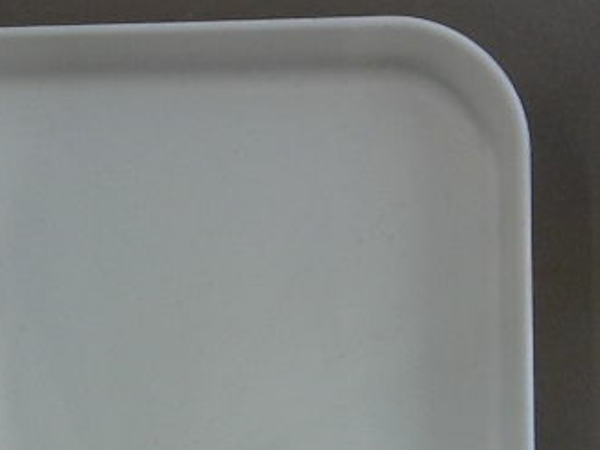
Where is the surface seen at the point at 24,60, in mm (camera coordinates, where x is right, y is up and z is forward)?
(-77, 46, 233)

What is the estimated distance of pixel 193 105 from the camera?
22.8cm

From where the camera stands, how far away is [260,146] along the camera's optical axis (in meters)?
0.22

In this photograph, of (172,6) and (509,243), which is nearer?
(509,243)

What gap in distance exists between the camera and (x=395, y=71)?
0.717 feet

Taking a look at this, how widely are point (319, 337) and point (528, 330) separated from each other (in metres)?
0.05

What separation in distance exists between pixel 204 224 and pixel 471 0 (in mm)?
93

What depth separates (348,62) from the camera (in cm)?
22.0

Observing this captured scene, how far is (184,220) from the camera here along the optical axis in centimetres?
22.6

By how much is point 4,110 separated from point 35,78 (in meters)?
0.01

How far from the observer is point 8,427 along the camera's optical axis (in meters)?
0.23

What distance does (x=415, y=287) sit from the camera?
0.708 ft

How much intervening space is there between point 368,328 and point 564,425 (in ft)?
0.18

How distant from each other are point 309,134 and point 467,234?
0.162 ft

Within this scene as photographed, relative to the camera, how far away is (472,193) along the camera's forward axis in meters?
0.21

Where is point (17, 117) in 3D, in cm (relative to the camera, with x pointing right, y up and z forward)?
(-8.0, 3.0, 23.5)

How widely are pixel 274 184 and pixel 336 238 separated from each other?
0.02 m

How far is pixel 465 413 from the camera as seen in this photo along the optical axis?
0.21m

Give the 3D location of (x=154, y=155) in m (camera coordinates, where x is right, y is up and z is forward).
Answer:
(-0.040, 0.019, 0.228)
